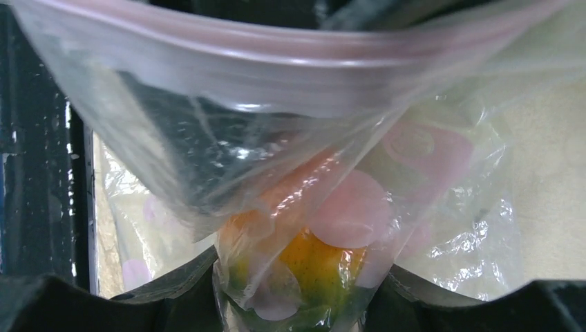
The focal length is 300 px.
the spot at pixel x=46, y=219 distance from lens: 22 centimeters
the spot at pixel x=63, y=257 z distance from camera: 22 centimeters
the spot at pixel x=61, y=187 → the spot at pixel x=46, y=219 length: 3 centimeters
lens-to-spot at pixel x=500, y=227 distance: 17 centimeters
the spot at pixel x=137, y=259 camera range: 21 centimeters
